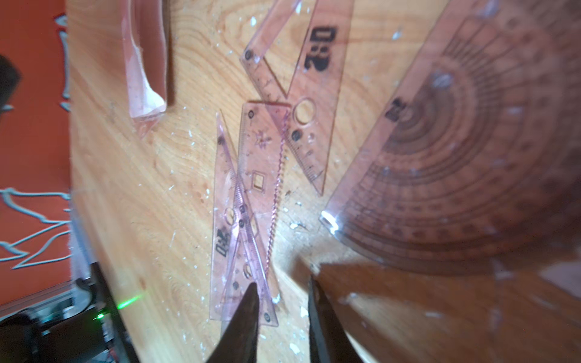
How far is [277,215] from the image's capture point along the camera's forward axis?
10.6 centimetres

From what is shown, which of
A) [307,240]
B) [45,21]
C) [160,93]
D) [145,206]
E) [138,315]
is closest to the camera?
[307,240]

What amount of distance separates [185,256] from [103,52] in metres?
0.25

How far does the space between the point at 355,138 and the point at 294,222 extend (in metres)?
0.05

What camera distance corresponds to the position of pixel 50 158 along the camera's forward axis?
420 mm

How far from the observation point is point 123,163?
23.4 centimetres

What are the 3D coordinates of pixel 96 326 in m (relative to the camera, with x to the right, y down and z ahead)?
(-0.270, 0.201, 0.292)

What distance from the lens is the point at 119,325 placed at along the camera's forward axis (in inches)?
11.62

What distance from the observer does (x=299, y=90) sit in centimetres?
9.2

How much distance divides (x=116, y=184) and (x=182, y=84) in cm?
19.1

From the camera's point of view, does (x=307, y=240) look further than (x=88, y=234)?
No

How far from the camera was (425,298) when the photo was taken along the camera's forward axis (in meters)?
0.07

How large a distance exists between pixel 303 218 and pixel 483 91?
7.4cm

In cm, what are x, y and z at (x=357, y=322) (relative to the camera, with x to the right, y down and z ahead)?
(3.1, 5.8, 8.6)

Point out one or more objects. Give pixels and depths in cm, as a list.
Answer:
- ruler (264, 150): 10.7 cm

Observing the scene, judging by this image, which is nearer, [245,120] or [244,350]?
[244,350]

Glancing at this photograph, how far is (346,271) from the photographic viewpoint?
0.285 ft

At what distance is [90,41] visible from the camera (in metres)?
0.27
